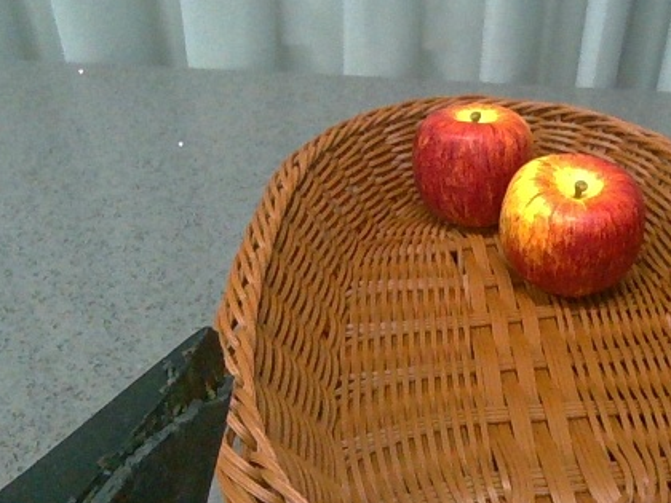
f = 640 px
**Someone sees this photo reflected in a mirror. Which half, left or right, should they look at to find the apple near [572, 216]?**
left

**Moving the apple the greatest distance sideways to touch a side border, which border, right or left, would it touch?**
left

